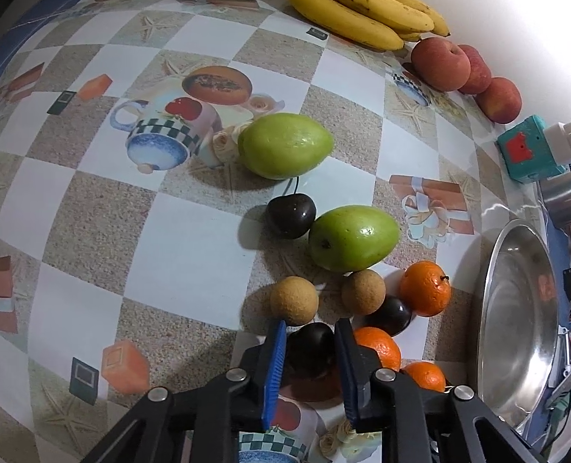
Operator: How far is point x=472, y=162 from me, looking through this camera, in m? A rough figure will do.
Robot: 0.23 m.
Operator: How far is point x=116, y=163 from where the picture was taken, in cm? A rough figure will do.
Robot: 14 cm.
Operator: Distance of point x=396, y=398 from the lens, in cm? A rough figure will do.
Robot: 6 cm.
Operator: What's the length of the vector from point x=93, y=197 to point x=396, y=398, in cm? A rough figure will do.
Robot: 18 cm.
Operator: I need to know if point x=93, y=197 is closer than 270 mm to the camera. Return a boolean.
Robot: True
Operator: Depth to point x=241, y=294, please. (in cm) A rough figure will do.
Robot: 14 cm.
